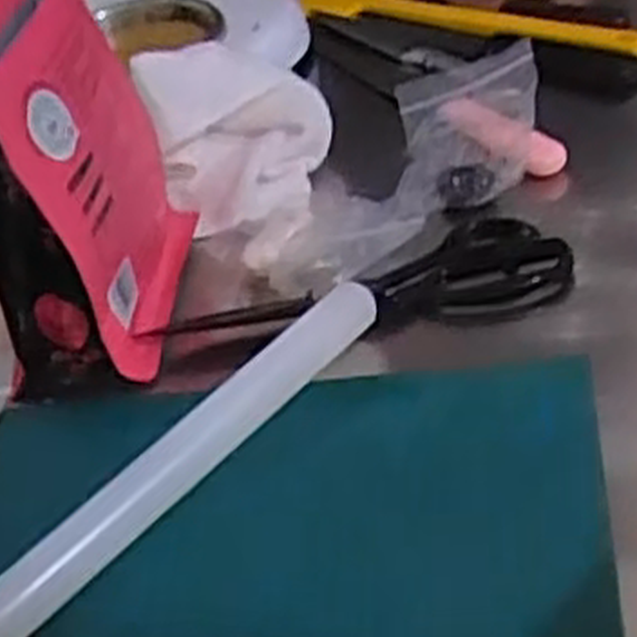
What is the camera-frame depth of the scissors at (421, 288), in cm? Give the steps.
Edge pixels: (180, 321), (555, 302)
Real size across the line of sight ≈ 19.9 cm
Size in the image = √((555 − 180)² + (321 − 302)²) = 375 px
Focal length ≈ 1160 px
Depth = focal length × real size / size in the image = 1160 × 19.9 / 375 = 61.6 cm
